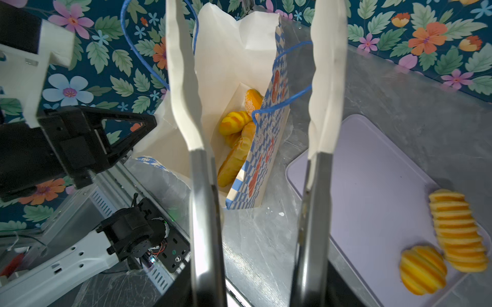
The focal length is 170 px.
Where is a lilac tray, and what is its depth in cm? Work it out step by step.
Position in the image: (381, 188)
Endpoints: (338, 250), (433, 180)
Apparent span = √((433 − 338)² + (250 − 180)²) = 118 px
Real span ≈ 27.4 cm
Distance from the camera = focal length × real span ÷ apparent span = 170 × 27.4 ÷ 118 = 39.5 cm
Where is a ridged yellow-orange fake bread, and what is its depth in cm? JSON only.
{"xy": [422, 266], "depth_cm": 33.0}
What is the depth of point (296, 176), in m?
0.458
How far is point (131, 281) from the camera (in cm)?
43.7
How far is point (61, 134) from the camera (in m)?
0.154
